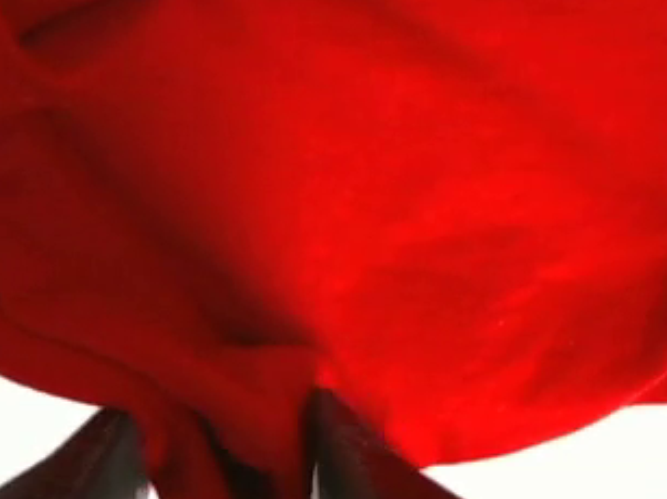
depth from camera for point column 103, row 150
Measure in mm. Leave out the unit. 130
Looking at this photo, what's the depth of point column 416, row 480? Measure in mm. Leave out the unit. 100
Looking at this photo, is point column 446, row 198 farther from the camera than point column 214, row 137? Yep.
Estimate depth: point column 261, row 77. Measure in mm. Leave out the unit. 137
